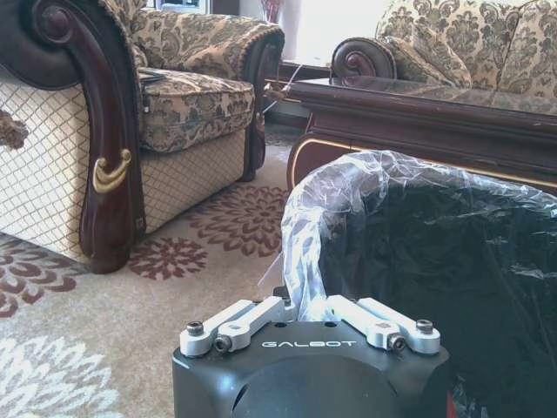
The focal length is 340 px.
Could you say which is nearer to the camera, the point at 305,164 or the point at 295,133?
the point at 305,164

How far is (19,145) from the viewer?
60.7 cm

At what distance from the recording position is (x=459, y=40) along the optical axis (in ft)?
6.663

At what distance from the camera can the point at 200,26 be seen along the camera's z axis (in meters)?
1.402

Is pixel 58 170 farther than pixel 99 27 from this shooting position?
Yes

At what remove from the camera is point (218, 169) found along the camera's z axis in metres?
1.310

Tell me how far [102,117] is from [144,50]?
86.0 centimetres

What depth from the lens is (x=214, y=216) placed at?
1.258 m

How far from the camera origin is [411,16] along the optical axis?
2094 mm

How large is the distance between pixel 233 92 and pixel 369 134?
63.4cm

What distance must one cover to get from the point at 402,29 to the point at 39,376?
240.2 centimetres

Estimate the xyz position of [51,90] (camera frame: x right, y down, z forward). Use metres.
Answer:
(-0.435, -0.237, 0.653)

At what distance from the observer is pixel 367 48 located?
169.7 centimetres

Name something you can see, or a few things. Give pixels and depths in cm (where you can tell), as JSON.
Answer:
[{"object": "armchair", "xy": [114, 131], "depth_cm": 78.0}, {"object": "black trash bin", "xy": [435, 262]}]

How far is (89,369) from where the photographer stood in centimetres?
63.8

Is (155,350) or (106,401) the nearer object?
(106,401)

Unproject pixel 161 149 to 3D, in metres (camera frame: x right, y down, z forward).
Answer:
(-0.318, -0.175, 0.928)

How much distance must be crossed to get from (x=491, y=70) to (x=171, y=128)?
1.988 m
